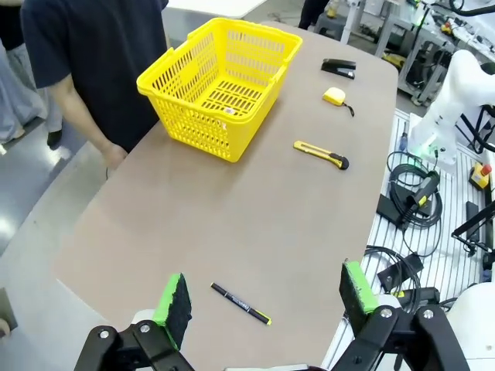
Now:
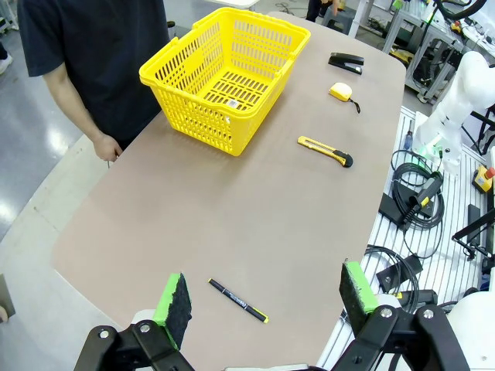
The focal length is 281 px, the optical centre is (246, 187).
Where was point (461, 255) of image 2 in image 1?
[461, 252]
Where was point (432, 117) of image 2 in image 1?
[426, 118]
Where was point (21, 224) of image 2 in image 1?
[21, 238]
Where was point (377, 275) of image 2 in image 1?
[378, 275]
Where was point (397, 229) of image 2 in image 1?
[396, 229]
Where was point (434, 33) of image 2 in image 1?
[425, 36]
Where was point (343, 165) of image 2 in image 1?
[340, 167]
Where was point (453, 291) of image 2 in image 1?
[455, 287]
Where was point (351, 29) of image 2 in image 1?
[343, 36]
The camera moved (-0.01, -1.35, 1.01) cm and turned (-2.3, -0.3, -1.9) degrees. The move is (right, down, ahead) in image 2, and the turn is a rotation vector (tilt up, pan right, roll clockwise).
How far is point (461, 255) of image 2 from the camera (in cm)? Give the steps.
In image 1: (461, 252)
Lens distortion: too large to triangulate
Depth by eye ≈ 70.2 cm
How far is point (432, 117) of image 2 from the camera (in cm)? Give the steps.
In image 1: (426, 118)
Lens distortion: too large to triangulate
Depth by eye ≈ 81.9 cm
